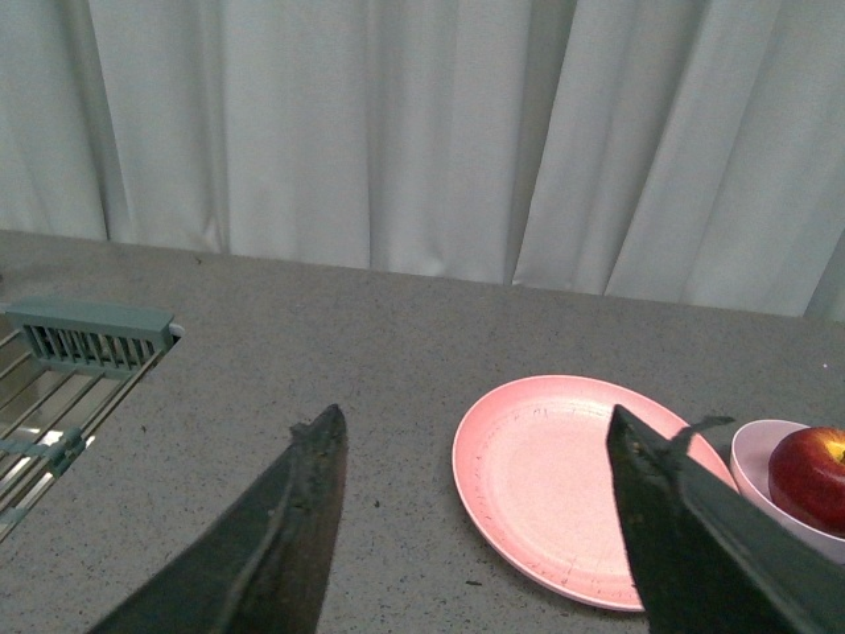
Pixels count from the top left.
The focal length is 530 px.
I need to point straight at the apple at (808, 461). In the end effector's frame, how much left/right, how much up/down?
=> right by 28.4 cm / down by 22.1 cm
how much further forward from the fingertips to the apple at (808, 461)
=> 21.2 cm
